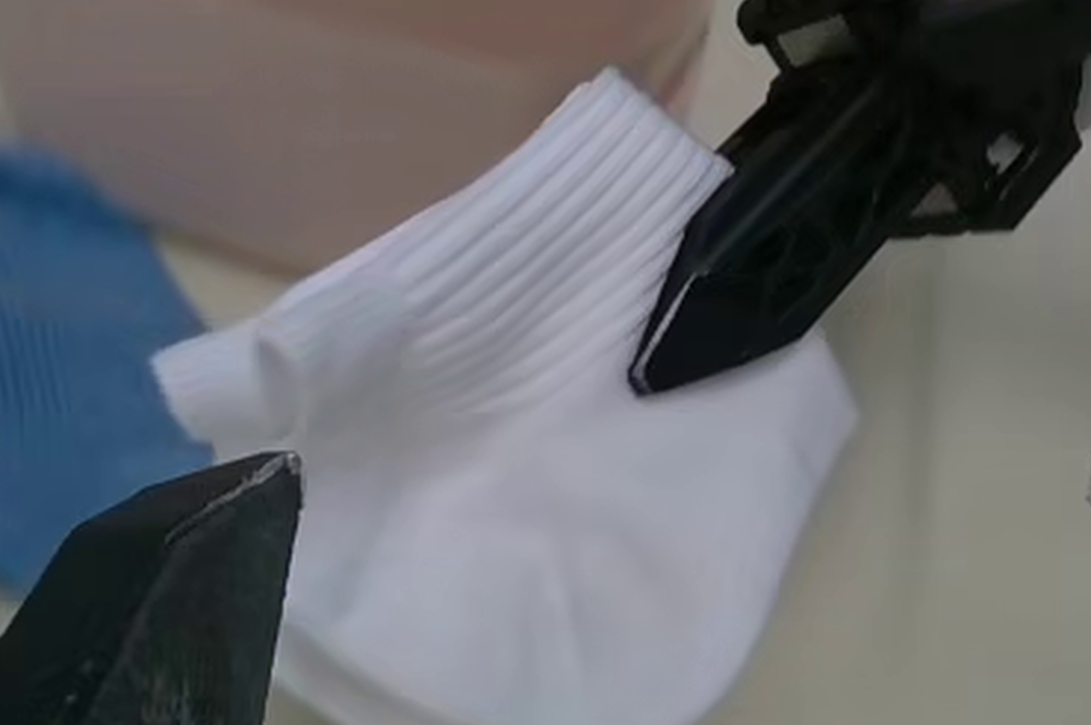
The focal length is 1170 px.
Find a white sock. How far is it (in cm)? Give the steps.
Pixel: (541, 555)
Edge pixels: (384, 238), (691, 723)
Apparent span = sqrt((691 - 384)^2 + (723 - 238)^2) = 574 px
Actual span: about 8.6 cm
Distance = focal length * actual span / apparent span = 1170 * 8.6 / 574 = 17.5 cm
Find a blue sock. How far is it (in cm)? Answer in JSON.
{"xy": [42, 293], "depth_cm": 34.5}
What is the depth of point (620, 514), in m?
0.18
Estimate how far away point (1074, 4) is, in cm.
19.5
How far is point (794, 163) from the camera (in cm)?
19.6
